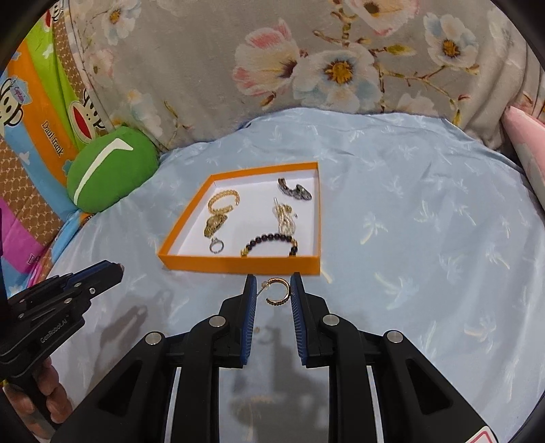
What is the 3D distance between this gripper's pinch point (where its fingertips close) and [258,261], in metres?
0.087

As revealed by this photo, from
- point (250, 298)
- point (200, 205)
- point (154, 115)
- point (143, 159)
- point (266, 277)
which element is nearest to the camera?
point (250, 298)

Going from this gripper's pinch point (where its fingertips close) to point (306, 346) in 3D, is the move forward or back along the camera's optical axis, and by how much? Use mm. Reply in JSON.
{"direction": "back", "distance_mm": 62}

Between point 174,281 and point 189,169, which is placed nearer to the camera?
point 174,281

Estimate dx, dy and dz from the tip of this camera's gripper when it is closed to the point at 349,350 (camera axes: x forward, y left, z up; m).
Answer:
(-0.071, -0.024, -0.004)

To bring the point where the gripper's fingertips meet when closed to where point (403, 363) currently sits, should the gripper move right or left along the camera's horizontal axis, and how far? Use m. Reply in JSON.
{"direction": "right", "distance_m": 0.041}

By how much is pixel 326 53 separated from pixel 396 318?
1.660ft

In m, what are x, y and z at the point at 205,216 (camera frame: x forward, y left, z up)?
(0.341, 0.114, 0.021)

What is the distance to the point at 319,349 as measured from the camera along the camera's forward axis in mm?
65

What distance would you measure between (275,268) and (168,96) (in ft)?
1.870

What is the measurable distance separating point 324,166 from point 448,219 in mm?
242

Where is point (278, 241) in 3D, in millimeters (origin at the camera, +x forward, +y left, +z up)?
(266, -6, -15)

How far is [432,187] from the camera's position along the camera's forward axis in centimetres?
26.3

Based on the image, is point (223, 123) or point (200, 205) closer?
point (200, 205)

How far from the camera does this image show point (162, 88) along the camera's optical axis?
437mm

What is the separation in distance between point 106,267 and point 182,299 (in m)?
0.110

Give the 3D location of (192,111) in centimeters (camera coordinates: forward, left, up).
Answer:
(50.8, 23.4, 33.7)

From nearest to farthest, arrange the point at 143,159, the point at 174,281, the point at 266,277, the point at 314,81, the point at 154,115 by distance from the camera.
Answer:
the point at 266,277, the point at 174,281, the point at 314,81, the point at 154,115, the point at 143,159

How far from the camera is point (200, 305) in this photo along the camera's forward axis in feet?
0.711

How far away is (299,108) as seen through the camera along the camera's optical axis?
47.2cm

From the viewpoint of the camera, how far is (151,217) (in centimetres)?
38.3

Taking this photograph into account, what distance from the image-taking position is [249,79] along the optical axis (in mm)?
426

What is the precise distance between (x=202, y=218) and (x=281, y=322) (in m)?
0.222

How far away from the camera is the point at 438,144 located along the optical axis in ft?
1.078

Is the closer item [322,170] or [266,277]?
[266,277]

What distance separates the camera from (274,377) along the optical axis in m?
0.148

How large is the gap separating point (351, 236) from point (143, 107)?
0.671m
